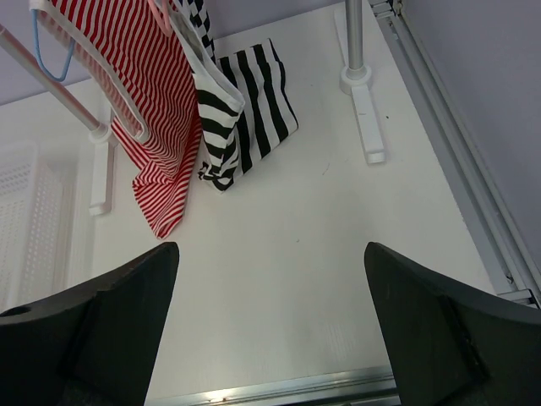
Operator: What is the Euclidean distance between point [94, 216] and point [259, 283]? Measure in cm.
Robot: 34.7
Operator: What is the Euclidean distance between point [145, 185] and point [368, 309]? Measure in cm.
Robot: 43.0
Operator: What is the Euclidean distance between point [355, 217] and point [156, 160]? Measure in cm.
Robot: 31.6
